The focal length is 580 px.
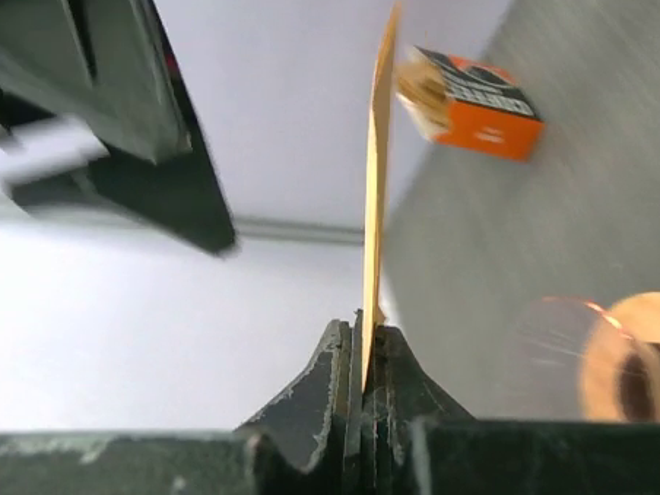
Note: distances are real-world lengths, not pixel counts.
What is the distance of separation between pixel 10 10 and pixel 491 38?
65.4cm

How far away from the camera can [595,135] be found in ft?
1.83

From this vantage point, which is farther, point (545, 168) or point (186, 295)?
point (186, 295)

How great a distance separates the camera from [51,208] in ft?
0.98

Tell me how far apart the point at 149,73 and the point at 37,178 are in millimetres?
132

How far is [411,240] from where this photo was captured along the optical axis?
91.8cm

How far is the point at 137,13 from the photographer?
7.75 inches

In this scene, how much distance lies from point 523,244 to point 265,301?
0.44 m

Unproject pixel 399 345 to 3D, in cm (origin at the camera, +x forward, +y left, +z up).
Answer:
(12.3, -1.5, -2.1)

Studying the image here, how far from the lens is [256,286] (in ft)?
3.10

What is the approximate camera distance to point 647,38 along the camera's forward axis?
0.51m

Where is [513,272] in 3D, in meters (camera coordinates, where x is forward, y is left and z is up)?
(0.666, -0.218, -0.030)

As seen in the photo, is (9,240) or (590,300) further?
(9,240)

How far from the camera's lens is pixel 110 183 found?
28.7cm

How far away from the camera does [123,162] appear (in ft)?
0.96

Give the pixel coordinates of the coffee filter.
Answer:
[378,177]

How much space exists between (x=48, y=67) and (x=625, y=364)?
33.0cm

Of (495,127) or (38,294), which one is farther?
(38,294)
